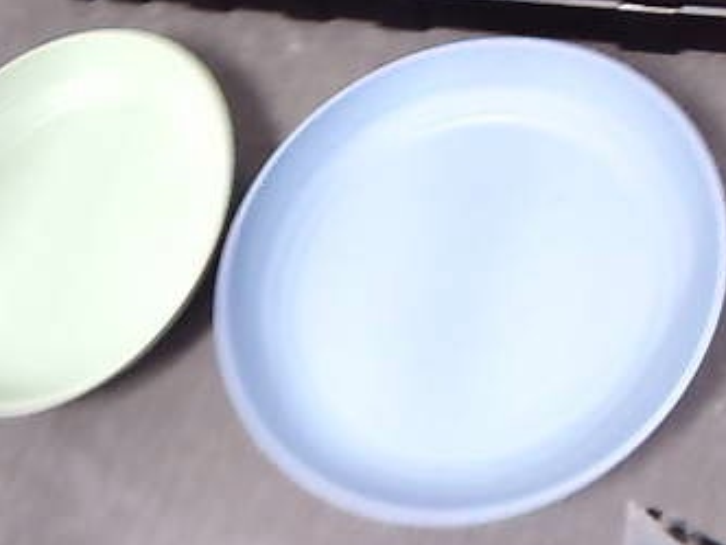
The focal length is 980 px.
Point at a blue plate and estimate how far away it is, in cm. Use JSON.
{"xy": [475, 276], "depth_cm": 39.9}
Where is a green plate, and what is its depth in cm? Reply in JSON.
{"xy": [57, 219], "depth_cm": 49.8}
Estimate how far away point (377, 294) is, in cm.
41.5
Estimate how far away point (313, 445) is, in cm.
40.2
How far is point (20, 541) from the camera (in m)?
0.445
